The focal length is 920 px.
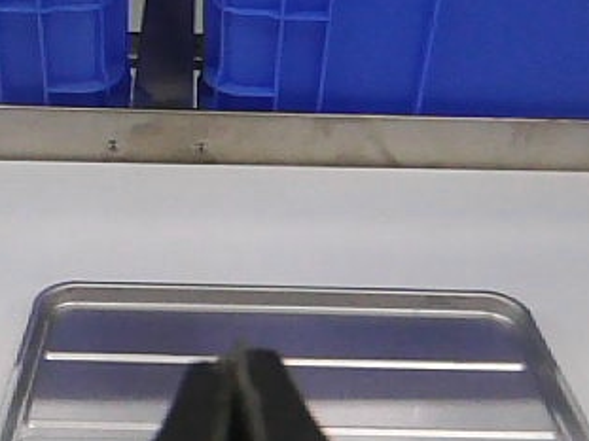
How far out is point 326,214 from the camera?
542mm

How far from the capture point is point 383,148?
58.2 centimetres

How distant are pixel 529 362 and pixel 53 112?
1.039 feet

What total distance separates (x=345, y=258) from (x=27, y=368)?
18.1 cm

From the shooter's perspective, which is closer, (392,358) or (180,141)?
(392,358)

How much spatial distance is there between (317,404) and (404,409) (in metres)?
0.04

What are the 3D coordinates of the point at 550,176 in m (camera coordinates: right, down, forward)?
(0.161, -0.028, 0.602)

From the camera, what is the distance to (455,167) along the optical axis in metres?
0.60

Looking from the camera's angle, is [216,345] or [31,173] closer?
[216,345]

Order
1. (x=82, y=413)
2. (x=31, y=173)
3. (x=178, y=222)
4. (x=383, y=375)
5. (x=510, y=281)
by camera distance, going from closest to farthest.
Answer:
(x=82, y=413)
(x=383, y=375)
(x=510, y=281)
(x=178, y=222)
(x=31, y=173)

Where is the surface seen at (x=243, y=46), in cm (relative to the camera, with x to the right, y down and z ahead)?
(-3.0, -10.3, 54.3)

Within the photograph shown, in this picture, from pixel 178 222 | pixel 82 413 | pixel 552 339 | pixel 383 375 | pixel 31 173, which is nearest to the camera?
pixel 82 413

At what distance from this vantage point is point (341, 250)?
0.51 metres

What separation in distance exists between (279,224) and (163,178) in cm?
8.8

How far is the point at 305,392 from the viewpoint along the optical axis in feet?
1.31

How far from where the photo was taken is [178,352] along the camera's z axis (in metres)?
0.42

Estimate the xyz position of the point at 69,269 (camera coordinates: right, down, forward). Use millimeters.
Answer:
(-117, 26, 476)

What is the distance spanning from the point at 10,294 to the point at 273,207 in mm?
165

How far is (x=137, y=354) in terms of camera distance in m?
0.41

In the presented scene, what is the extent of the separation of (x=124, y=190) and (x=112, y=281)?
101 millimetres

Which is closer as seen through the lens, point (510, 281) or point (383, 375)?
point (383, 375)

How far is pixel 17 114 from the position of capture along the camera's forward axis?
0.56 metres

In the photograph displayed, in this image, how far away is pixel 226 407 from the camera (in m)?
0.10
